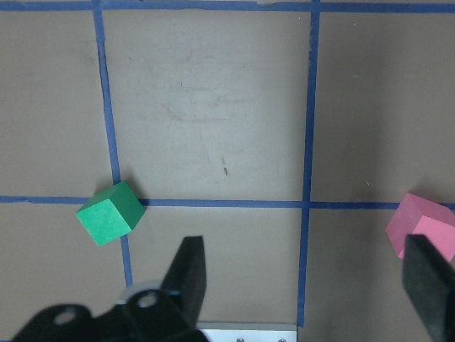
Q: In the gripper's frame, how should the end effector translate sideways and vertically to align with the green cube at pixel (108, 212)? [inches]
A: left by 8.2in, down by 3.5in
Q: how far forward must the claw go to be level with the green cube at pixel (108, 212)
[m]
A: approximately 0.273m
